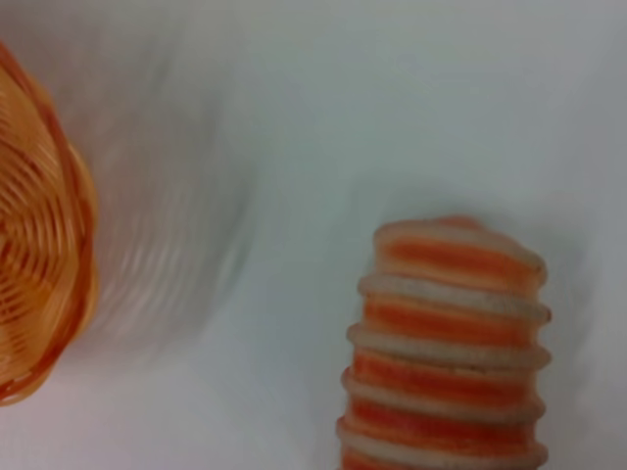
the spot at pixel 93,259 z distance from camera ... 21 cm
the spot at pixel 332,319 z distance from camera ... 21 cm
the spot at pixel 563,425 z distance from camera ... 20 cm
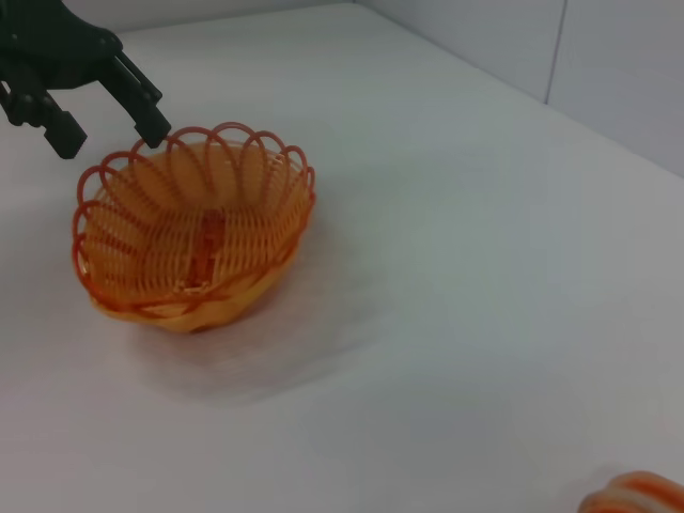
the spot at pixel 562,371 z distance from camera ... 33 cm
the spot at pixel 223,31 z distance from camera ... 78 cm
the spot at pixel 400,361 z distance from camera ... 33 cm
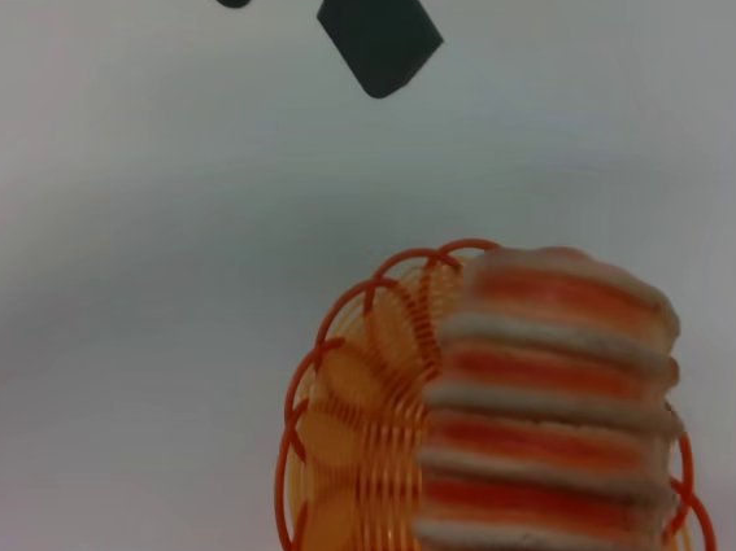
the spot at pixel 214,503 z distance from camera ... 28 cm
the spot at pixel 133,78 z distance from camera ... 35 cm
the spot at pixel 299,96 z distance from camera ... 36 cm
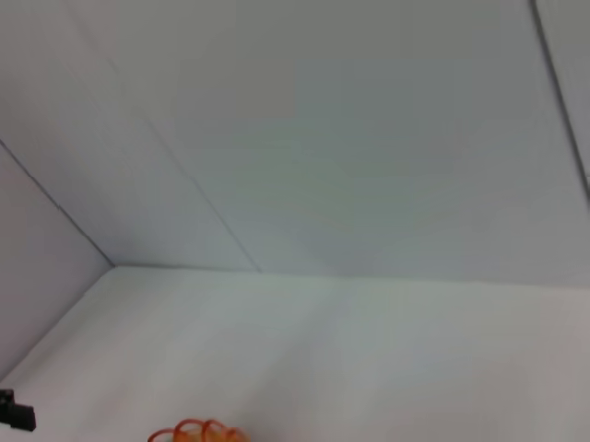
the spot at pixel 359,35 z distance from camera ... 38 cm
the spot at pixel 58,198 z distance from camera ... 86 cm
the spot at pixel 64,376 z distance from camera ... 75 cm
